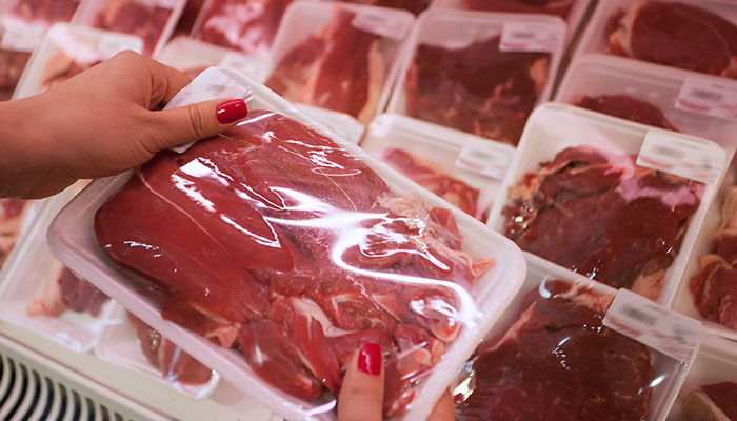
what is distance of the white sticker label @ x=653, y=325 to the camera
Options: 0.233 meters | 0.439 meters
0.439 meters

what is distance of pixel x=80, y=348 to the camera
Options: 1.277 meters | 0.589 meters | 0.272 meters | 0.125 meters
0.589 meters

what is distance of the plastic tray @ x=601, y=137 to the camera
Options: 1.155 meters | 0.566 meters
0.566 meters

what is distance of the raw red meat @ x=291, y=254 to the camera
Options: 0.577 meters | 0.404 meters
0.404 meters

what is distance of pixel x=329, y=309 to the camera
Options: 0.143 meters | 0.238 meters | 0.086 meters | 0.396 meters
0.396 meters

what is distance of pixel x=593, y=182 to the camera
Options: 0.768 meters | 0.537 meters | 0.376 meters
0.537 meters

